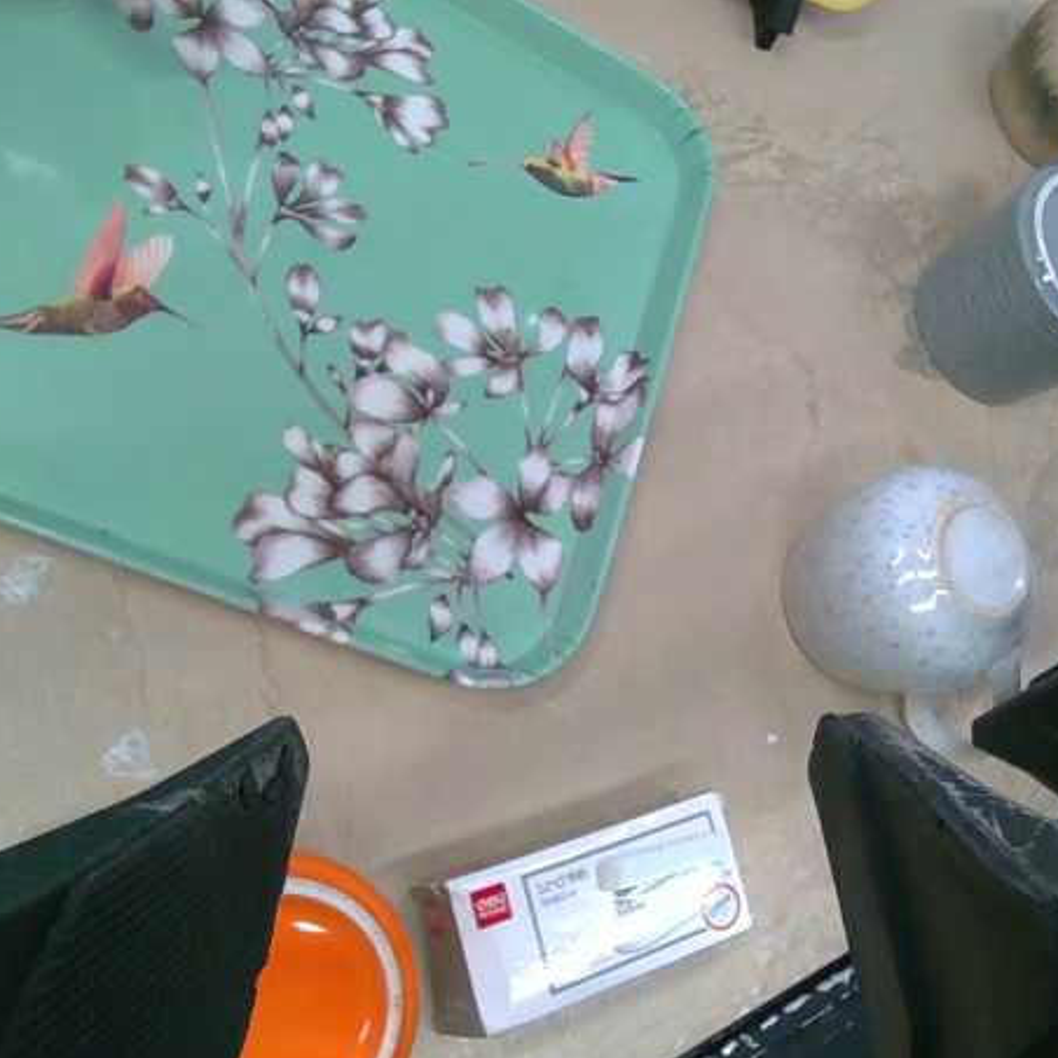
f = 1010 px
Q1. Moving the green floral tray located at x=200, y=275 horizontally to reach the white mug located at x=911, y=558: right or left?
A1. Right.

Q2. Is the green floral tray located at x=200, y=275 on the right-hand or left-hand side of the grey ribbed cup located at x=1042, y=300 in this picture?
A2. Left.

Q3. Considering the gripper fingers open to 6 cm, is the white mug located at x=911, y=558 narrow enough to fit between them?
A3. No.

Q4. To get to the white mug located at x=911, y=558, does the grey ribbed cup located at x=1042, y=300 need to travel up or down in the frame?
A4. Down.

Q5. Relative to the green floral tray located at x=200, y=275, is the white mug located at x=911, y=558 up or down in the image?
A5. Down.

